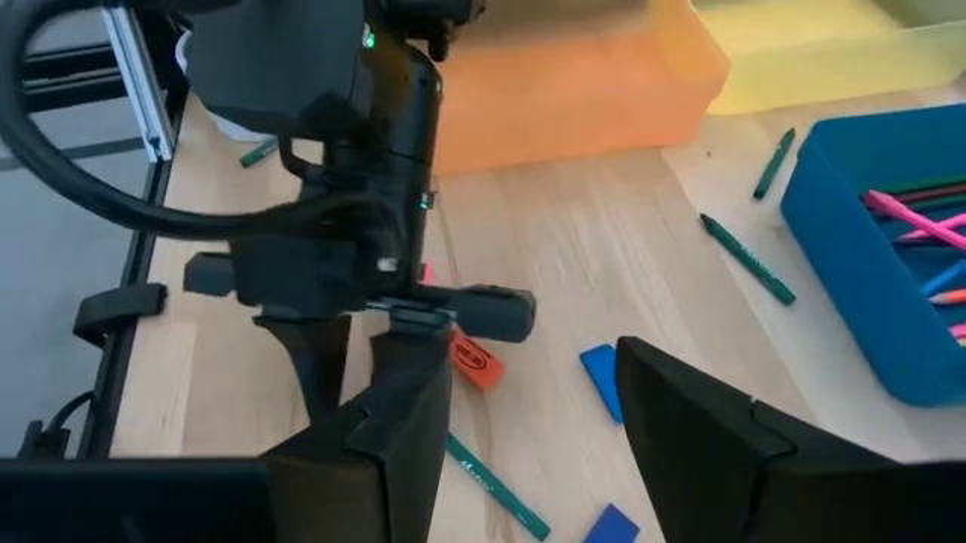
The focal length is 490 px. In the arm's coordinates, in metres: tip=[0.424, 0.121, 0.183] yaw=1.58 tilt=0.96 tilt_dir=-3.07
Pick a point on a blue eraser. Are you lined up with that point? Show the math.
Blue eraser: pixel (598, 359)
Spot straight below the gripper: (536, 502)
Error right in the image ≈ 0.043 m
Error up in the image ≈ 0.082 m
Image right, in the arm's axes = (cos(yaw), sin(yaw)) = (cos(1.58), sin(1.58)) = (-0.009, 1.000)
Image up, in the arm's axes = (-sin(yaw), cos(yaw)) = (-1.000, -0.009)
Move = error right · image right + error up · image up = 0.043 · (-0.009, 1.000) + 0.082 · (-1.000, -0.009) = (-0.082, 0.042) m
Target = tip + move = (0.424, 0.121) + (-0.082, 0.042) = (0.342, 0.163) m
Distance to move = √((-0.082)² + 0.042²) = 0.092 m
Lined up (within 0.02 m)? 0.092 ≥ 0.02, so no
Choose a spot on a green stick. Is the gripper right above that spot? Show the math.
Green stick: pixel (782, 148)
Spot straight below the gripper: (536, 502)
Error right in the image ≈ 0.216 m
Error up in the image ≈ 0.263 m
Image right, in the arm's axes = (cos(yaw), sin(yaw)) = (cos(1.58), sin(1.58)) = (-0.009, 1.000)
Image up, in the arm's axes = (-sin(yaw), cos(yaw)) = (-1.000, -0.009)
Move = error right · image right + error up · image up = 0.216 · (-0.009, 1.000) + 0.263 · (-1.000, -0.009) = (-0.265, 0.214) m
Target = tip + move = (0.424, 0.121) + (-0.265, 0.214) = (0.159, 0.335) m
Distance to move = √((-0.265)² + 0.214²) = 0.341 m
Lined up (within 0.02 m)? 0.341 ≥ 0.02, so no
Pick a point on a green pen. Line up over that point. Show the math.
Green pen: pixel (722, 236)
Spot straight below the gripper: (536, 502)
Error right in the image ≈ 0.144 m
Error up in the image ≈ 0.175 m
Image right, in the arm's axes = (cos(yaw), sin(yaw)) = (cos(1.58), sin(1.58)) = (-0.009, 1.000)
Image up, in the arm's axes = (-sin(yaw), cos(yaw)) = (-1.000, -0.009)
Move = error right · image right + error up · image up = 0.144 · (-0.009, 1.000) + 0.175 · (-1.000, -0.009) = (-0.176, 0.142) m
Target = tip + move = (0.424, 0.121) + (-0.176, 0.142) = (0.248, 0.263) m
Distance to move = √((-0.176)² + 0.142²) = 0.226 m
Lined up before moving (within 0.02 m)? 0.226 ≥ 0.02, so no
